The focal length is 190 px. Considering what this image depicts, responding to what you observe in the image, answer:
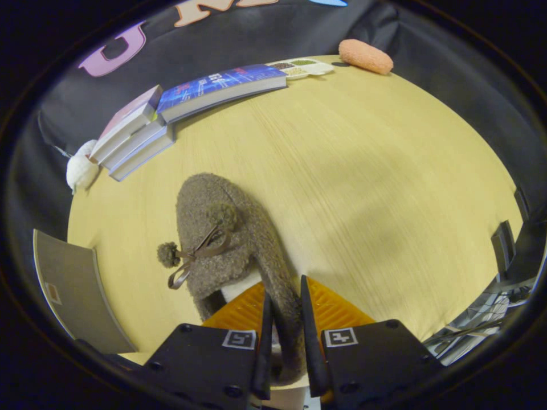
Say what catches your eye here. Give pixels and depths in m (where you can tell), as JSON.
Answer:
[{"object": "blue book", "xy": [221, 88], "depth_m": 0.305}, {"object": "pale wooden table", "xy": [375, 171], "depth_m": 0.204}, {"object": "fuzzy brown slipper", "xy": [229, 233]}, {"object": "grey flat panel", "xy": [73, 290]}, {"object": "small tray", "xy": [306, 67]}, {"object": "orange sponge", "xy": [366, 56]}]

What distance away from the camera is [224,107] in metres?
0.34

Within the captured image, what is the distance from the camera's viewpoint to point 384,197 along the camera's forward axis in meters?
0.19

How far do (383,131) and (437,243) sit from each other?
0.20 meters

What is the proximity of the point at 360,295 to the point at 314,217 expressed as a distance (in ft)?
0.36

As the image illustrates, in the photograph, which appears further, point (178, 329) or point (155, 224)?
point (155, 224)

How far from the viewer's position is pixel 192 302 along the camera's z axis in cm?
18.8

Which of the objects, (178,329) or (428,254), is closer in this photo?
(178,329)

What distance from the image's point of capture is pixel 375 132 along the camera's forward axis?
0.23 meters

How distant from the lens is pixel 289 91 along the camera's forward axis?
32.7cm

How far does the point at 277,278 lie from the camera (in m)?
0.12

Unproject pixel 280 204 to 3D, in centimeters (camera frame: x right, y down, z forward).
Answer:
(0.8, -0.1, 21.4)

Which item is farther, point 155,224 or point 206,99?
point 206,99

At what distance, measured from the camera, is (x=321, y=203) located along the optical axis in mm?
203

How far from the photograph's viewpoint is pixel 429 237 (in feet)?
0.51

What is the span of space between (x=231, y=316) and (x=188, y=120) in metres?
0.43

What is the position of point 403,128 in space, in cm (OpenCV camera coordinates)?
(20.6, -14.6, 22.5)

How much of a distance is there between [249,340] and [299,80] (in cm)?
50.7
